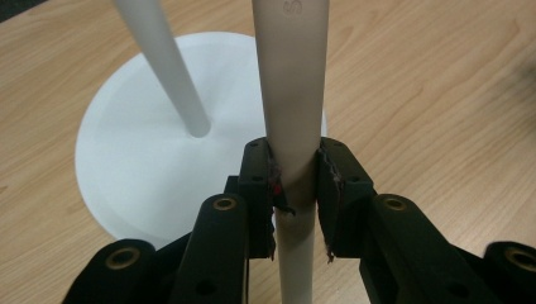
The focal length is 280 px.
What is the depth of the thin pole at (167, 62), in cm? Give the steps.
True size ≈ 1.9 cm
Edges: (153, 71), (181, 55)
Size in the image = √((181 − 153)² + (71 − 55)²) = 32 px
Distance from the camera = focal length × true size ÷ size in the image = 280 × 1.9 ÷ 32 = 16.6 cm
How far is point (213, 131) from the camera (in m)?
0.231
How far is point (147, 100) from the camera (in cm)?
24.3
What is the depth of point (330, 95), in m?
0.249
